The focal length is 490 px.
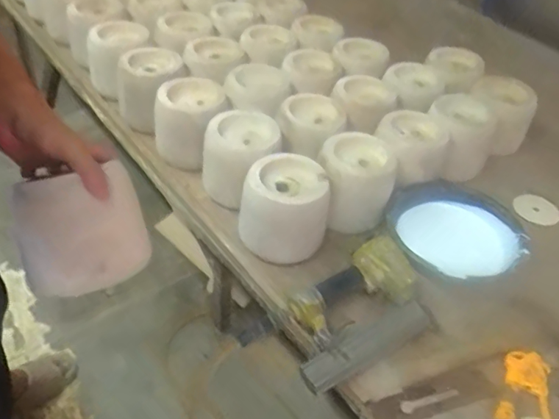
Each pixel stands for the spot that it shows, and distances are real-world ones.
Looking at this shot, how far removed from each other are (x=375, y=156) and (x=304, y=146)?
11.7cm

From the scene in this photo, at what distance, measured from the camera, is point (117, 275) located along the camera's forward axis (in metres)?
0.527

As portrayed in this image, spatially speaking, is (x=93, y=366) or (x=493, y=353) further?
(x=93, y=366)

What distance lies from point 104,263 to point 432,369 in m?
0.441

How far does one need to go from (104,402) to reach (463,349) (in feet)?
3.048

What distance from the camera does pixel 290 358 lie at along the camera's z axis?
133.2cm

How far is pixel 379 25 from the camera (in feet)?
5.340

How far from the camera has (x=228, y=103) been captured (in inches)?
34.68

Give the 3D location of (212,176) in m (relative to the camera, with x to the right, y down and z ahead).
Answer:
(-0.114, -0.057, 0.827)

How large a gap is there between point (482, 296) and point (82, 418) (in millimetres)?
972

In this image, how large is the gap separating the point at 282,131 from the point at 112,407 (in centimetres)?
84.7

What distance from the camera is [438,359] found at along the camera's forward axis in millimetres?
664

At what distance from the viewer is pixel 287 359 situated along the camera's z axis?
1331 millimetres

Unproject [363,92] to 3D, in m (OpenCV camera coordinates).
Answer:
(0.161, -0.225, 0.932)

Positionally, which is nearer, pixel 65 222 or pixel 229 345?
pixel 65 222

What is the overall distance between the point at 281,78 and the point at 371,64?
20.4 cm

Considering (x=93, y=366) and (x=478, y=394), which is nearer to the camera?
(x=478, y=394)

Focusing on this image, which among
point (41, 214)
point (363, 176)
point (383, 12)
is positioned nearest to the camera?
point (41, 214)

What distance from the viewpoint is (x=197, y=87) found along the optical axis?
2.841 ft

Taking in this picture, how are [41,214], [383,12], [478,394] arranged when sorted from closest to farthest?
[41,214], [478,394], [383,12]

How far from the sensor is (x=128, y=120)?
96.5 centimetres

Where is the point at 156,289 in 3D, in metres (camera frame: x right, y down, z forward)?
(-0.362, 0.234, 1.437)

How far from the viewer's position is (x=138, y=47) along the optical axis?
97.0cm
